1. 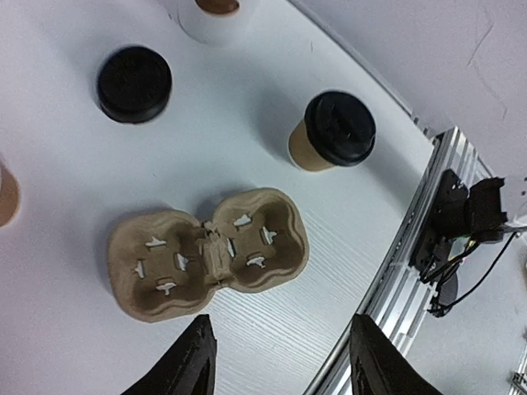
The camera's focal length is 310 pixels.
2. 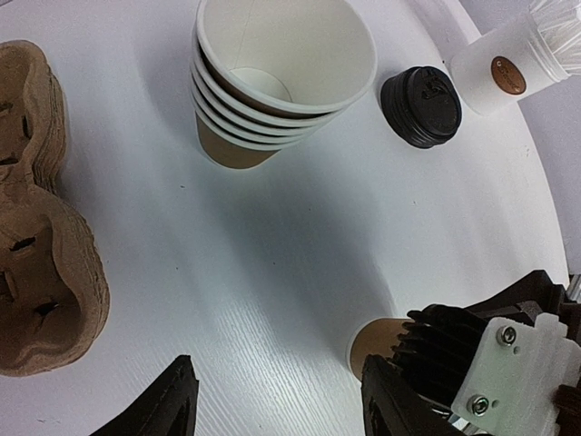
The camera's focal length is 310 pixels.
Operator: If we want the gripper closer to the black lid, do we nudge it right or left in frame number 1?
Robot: left
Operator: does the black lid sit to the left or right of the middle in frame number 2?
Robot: right
